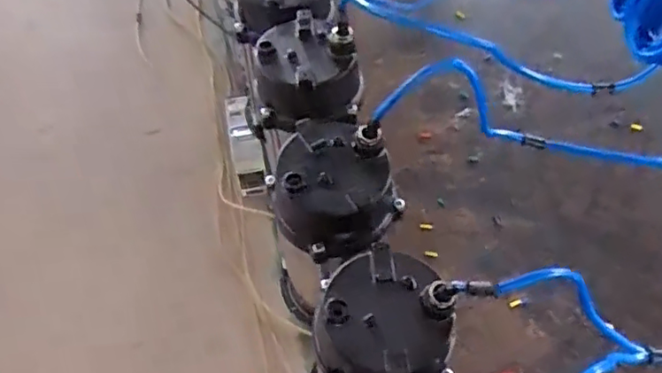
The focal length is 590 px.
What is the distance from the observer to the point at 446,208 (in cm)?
84.1

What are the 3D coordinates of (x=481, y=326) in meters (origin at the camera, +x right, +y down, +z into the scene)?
(0.194, 0.181, 0.743)

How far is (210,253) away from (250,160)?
1.146 feet

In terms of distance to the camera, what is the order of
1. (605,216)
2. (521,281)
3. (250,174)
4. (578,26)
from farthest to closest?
(250,174)
(578,26)
(605,216)
(521,281)

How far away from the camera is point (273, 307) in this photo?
5.505ft

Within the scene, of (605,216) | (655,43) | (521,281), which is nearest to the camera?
(521,281)

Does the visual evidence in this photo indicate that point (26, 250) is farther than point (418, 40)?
Yes

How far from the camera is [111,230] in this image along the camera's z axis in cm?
188.7

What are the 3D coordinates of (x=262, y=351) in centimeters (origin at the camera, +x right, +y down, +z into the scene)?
(-20.2, 48.5, 170.9)

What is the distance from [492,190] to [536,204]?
0.216ft

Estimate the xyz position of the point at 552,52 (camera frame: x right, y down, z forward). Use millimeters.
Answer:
(410, -244, 1102)

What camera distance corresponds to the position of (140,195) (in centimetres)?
184.8

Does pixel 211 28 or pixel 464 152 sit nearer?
pixel 464 152

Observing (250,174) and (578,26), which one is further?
(250,174)

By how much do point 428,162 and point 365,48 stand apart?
0.687 feet

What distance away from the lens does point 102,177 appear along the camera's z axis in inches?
72.52

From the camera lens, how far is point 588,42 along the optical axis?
1.093 m

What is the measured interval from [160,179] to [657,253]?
1413 mm

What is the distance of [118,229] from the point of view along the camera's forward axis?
74.28 inches

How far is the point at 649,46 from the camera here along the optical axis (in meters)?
0.563

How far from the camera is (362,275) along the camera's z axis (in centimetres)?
49.7

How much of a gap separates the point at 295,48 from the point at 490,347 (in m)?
0.436

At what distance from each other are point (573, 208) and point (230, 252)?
3.854 feet
